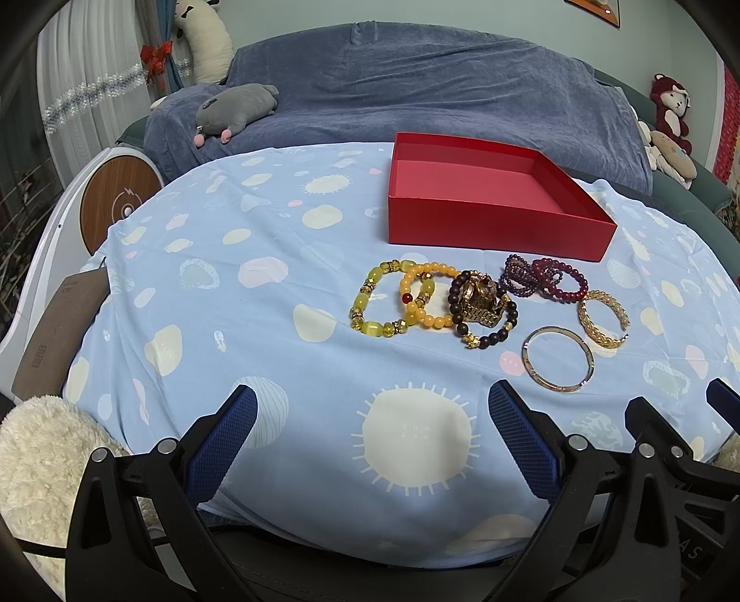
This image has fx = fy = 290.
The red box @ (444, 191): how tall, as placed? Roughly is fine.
5 centimeters.
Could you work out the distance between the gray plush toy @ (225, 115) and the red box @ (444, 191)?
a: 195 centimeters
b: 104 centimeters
b
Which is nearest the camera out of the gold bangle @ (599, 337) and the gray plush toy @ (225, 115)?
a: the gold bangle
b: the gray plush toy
a
